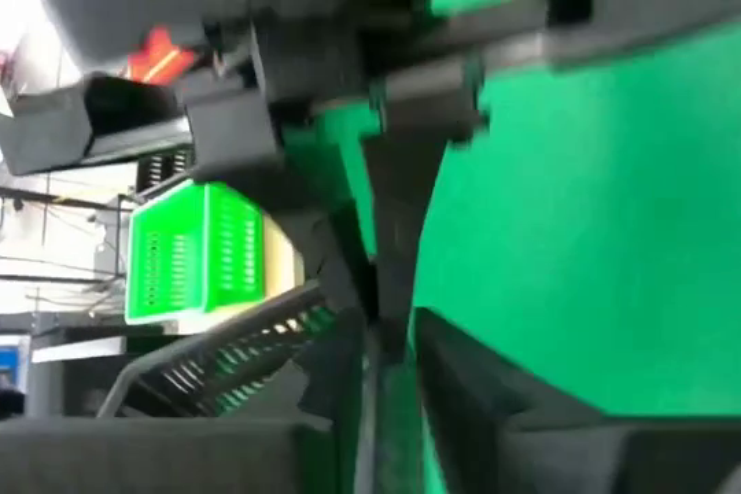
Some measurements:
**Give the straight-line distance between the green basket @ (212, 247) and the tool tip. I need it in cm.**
26.1

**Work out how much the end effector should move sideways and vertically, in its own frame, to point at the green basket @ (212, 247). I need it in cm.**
left by 11.8 / down by 5.8

